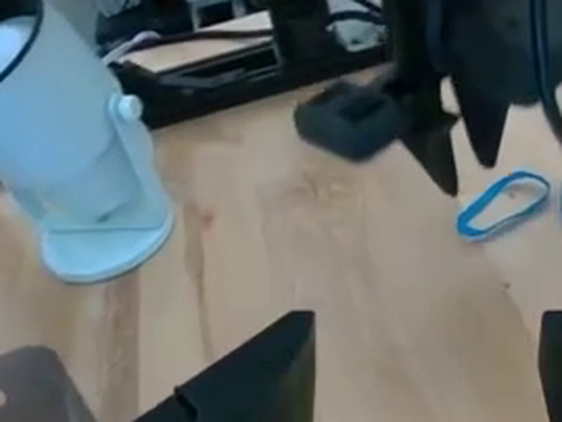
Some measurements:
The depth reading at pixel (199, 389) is 7.7 cm.
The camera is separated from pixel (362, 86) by 33.1 cm.
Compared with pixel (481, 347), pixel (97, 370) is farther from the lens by 6.8 cm.
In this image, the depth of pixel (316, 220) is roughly 49.7 cm.
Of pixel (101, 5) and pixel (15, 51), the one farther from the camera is pixel (101, 5).
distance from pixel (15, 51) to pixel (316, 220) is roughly 22.1 cm
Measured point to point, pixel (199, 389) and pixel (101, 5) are 294.3 cm apart.
